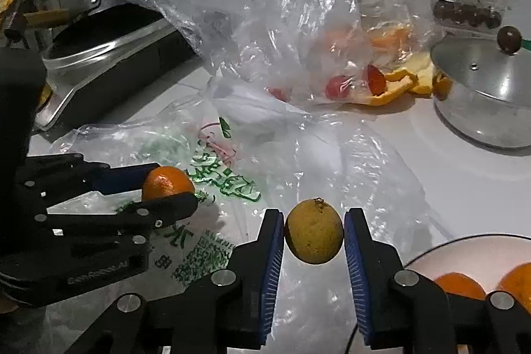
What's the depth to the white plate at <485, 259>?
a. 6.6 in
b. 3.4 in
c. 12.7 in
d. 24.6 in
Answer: a
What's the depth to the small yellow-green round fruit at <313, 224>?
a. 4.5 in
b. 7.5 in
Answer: a
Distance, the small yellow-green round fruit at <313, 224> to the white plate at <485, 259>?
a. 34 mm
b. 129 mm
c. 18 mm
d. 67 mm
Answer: b
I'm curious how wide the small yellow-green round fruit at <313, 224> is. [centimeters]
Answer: 2.4 cm.
